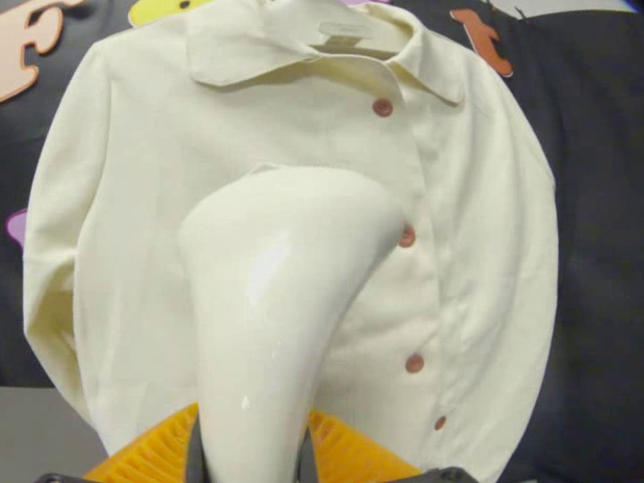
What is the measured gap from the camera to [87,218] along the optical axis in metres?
0.161

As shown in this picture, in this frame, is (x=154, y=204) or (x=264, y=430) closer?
(x=264, y=430)

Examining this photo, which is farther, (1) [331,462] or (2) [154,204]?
(2) [154,204]

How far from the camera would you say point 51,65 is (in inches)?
15.05

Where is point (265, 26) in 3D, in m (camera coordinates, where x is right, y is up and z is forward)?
(-0.029, 0.176, 0.193)

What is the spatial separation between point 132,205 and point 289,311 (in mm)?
126

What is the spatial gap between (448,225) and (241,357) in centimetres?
18.8

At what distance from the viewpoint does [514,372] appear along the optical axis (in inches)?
10.42

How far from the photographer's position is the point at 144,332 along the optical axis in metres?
0.167

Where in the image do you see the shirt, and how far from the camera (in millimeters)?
(123,192), 169 millimeters

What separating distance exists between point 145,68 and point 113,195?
10.7cm

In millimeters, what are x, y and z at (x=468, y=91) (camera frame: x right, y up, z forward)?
(145, 160, 269)

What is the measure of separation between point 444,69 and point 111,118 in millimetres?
271

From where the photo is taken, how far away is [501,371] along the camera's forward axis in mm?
261

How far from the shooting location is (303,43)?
0.687ft

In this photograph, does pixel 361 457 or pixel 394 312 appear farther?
pixel 394 312

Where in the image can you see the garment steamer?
(273, 296)

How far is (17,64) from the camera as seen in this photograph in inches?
13.63

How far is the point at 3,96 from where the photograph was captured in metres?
0.348
